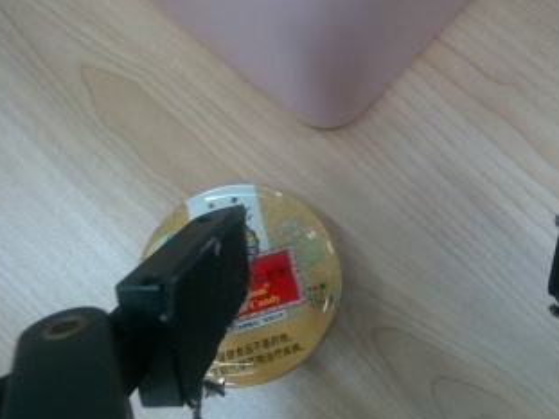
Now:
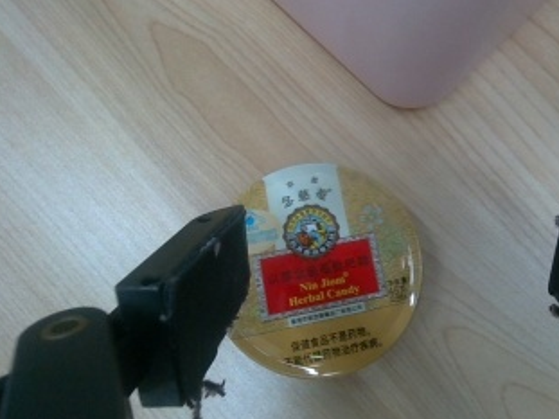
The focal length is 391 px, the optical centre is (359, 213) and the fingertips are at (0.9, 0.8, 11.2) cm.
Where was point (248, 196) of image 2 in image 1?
[171, 220]
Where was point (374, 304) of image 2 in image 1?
[295, 311]
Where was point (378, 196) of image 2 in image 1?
[294, 211]
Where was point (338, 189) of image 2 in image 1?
[257, 207]
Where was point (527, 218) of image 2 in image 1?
[446, 220]
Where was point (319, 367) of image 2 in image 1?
[245, 375]
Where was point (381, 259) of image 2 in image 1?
[300, 269]
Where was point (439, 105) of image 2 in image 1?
[357, 122]
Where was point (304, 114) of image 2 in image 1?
[231, 140]
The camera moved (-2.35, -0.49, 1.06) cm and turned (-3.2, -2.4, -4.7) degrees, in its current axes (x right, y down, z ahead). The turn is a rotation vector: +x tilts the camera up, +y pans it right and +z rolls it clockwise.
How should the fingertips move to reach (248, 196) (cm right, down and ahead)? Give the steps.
Same point in image 1: (171, 220)
Lens distortion: small
Without the rotation = (171, 220) rotated by (3.2, 2.4, 4.7) degrees = (191, 184)
Parallax in x = 191 - 248 = -57 px
Pixels from centre = 191 - 359 = -168 px
Depth = (focal length × move right - pixels from centre × move ahead) / parallax = (391 × (-2.35) - (-168) × 1.06) / (-57) = (-918.85 - (-178.08)) / (-57) = -740.77 / (-57) = 13.0 cm
Right of the camera = (x - centre x) × depth / focal length = (248 - 359) × 13.0 / 391 = -3.7 cm
Down from the camera = (y - centre y) × depth / focal length = (196 - 213) × 13.0 / 391 = -0.6 cm
Offset = (right, down, depth) - fingertips = (-3.7, -0.6, 13.0) - (0.9, 0.8, 11.2) = (-4.6, -1.4, 1.8) cm
Would closing now pinch that exact spot? no
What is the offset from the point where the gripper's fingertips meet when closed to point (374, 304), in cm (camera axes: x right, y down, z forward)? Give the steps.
Same point in image 1: (295, 311)
Lens distortion: small
Without the rotation = (295, 311) rotated by (3.2, 2.4, 4.7) degrees = (306, 283)
Parallax in x = 306 - 374 = -68 px
Pixels from centre = 306 - 359 = -53 px
Depth = (focal length × move right - pixels from centre × move ahead) / parallax = (391 × (-2.35) - (-53) × 1.06) / (-68) = (-918.85 - (-56.18)) / (-68) = -862.67 / (-68) = 12.7 cm
Right of the camera = (x - centre x) × depth / focal length = (374 - 359) × 12.7 / 391 = 0.5 cm
Down from the camera = (y - centre y) × depth / focal length = (304 - 213) × 12.7 / 391 = 3.0 cm
Offset = (right, down, depth) - fingertips = (0.5, 3.0, 12.7) - (0.9, 0.8, 11.2) = (-0.4, 2.2, 1.5) cm
Would closing now pinch that exact spot? no
